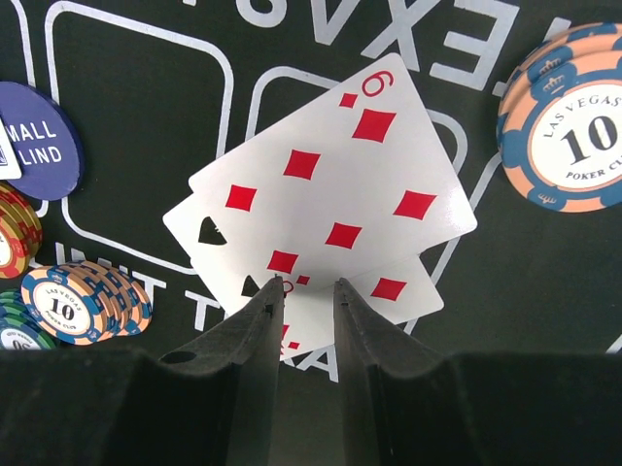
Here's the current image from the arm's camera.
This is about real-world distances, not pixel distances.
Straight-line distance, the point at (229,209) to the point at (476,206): 89 millimetres.
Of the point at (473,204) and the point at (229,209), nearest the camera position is the point at (473,204).
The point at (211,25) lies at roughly 119 millimetres from the camera.
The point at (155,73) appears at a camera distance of 130 millimetres.
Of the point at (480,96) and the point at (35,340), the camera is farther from the point at (35,340).
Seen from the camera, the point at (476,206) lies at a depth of 126 millimetres.
